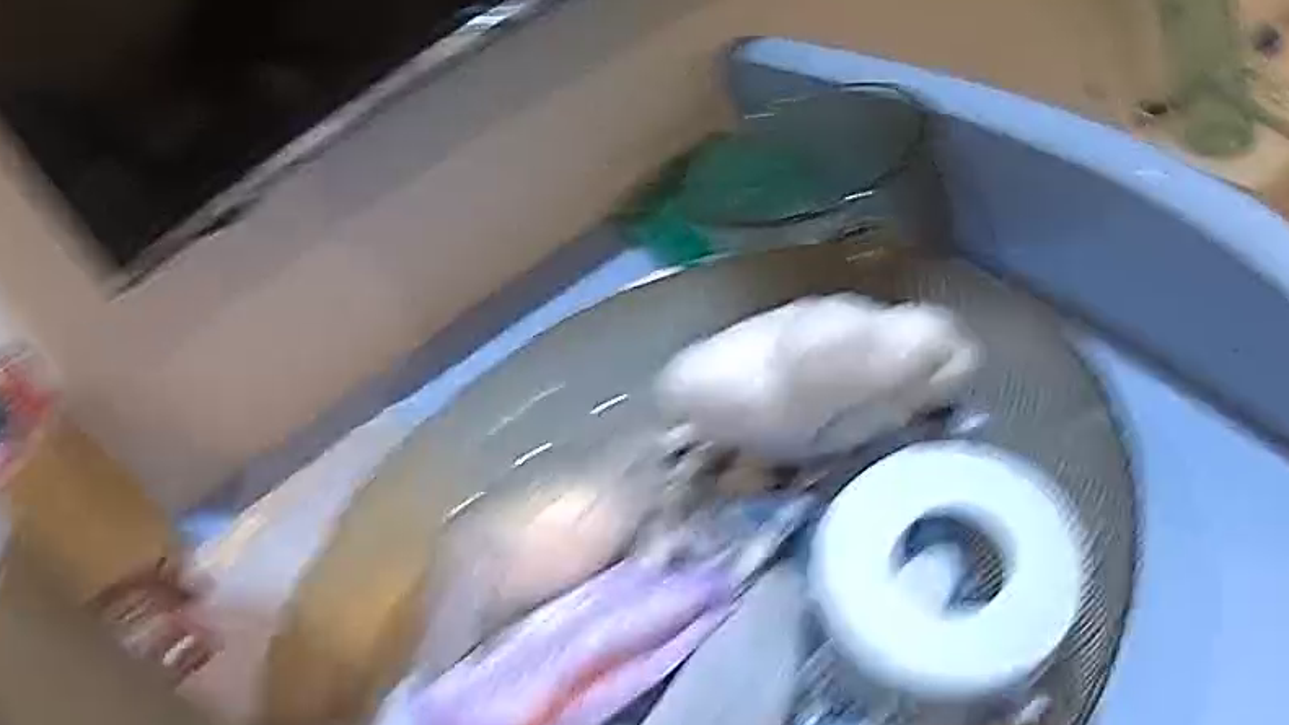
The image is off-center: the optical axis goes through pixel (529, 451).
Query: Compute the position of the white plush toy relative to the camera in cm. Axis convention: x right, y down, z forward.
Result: (7.3, -3.9, 25.7)
